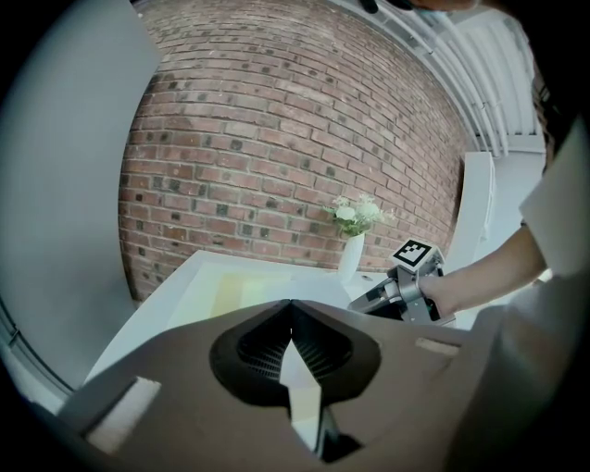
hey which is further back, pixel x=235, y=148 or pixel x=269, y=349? Pixel x=235, y=148.
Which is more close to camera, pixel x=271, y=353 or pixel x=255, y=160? Pixel x=271, y=353.
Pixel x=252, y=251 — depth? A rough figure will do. 53 centimeters.
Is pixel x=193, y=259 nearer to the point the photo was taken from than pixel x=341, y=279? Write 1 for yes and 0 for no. 1
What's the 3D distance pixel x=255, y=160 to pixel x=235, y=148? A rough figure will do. 8 centimeters.
